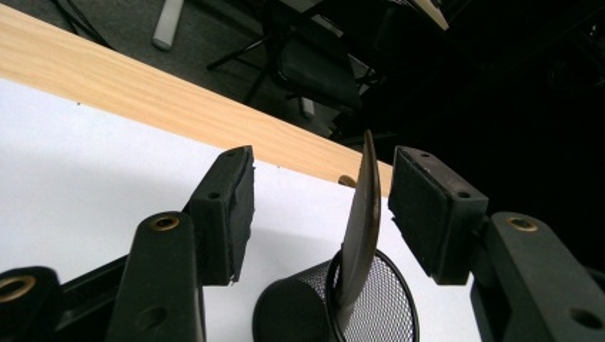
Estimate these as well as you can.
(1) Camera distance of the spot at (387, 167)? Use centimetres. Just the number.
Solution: 57.3
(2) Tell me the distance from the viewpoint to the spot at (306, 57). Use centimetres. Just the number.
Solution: 101.6
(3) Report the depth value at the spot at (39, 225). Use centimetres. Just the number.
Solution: 19.9
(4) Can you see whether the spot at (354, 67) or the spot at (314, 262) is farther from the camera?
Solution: spot at (354, 67)
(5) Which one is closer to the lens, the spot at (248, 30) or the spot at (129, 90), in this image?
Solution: spot at (129, 90)
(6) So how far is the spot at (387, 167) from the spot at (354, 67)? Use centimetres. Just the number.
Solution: 169.5
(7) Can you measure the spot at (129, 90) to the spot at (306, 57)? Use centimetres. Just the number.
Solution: 78.4
